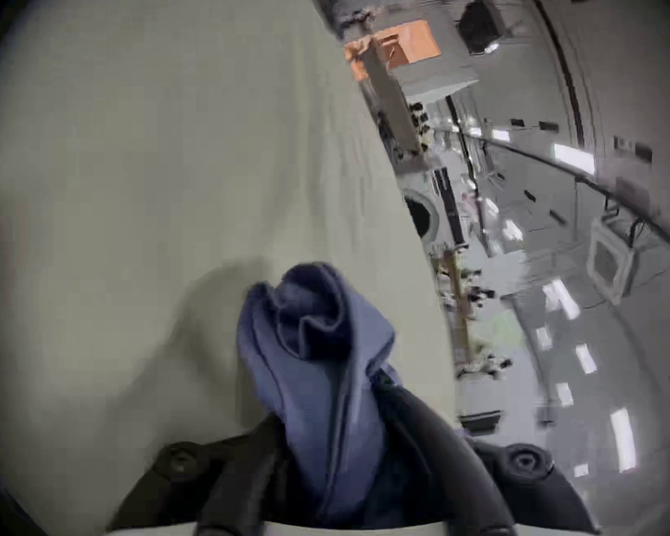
What's the distance from my viewpoint to the spot at pixel (537, 243)?
(A) 16.5 metres (B) 5.4 metres (C) 9.4 metres (D) 28.9 metres
B
Which one is closer up, the spot at pixel (532, 245) or the spot at pixel (432, 183)?
(A) the spot at pixel (532, 245) (B) the spot at pixel (432, 183)
B
quick check: the spot at pixel (396, 153) or the spot at pixel (536, 258) closer to cam?
(A) the spot at pixel (396, 153) (B) the spot at pixel (536, 258)
A
Depth of the spot at pixel (451, 262) from the viewer?
(A) 0.7 metres (B) 0.2 metres (C) 1.5 metres (D) 0.4 metres
C
Depth of the spot at pixel (459, 414) from the viewer?
(A) 3.7 metres (B) 1.9 metres
A
Report the point-to-point distance between the spot at pixel (537, 243) and the spot at pixel (396, 153).
(A) 7.1 metres (B) 10.2 metres
A
Tell me how far it is between the spot at pixel (451, 262) and the spot at pixel (459, 414).
(A) 4.2 metres (B) 2.0 metres
A
Measure how far the spot at pixel (432, 183) and the spot at pixel (536, 258) are from each other.
(A) 9.7 metres (B) 20.1 metres (C) 13.9 metres (D) 6.7 metres
D
